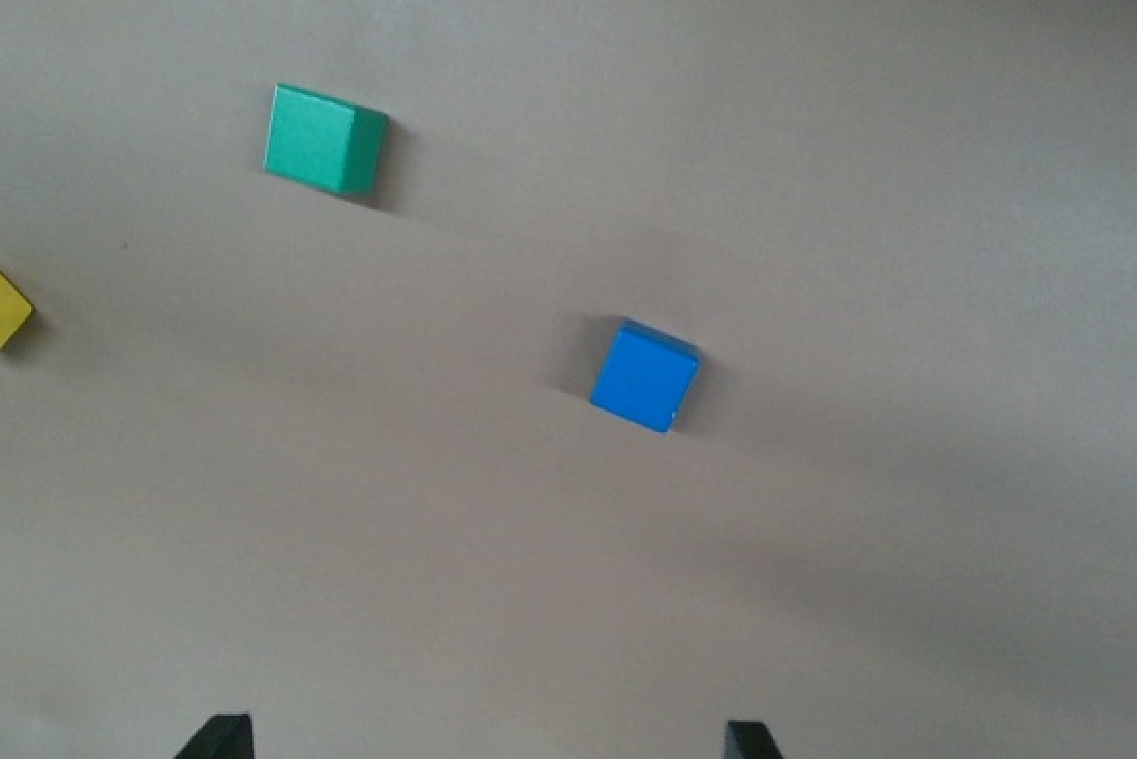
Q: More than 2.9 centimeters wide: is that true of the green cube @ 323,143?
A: yep
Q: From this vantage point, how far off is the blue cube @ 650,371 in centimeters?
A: 46.7 centimeters
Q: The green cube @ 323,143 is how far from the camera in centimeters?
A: 44.8 centimeters
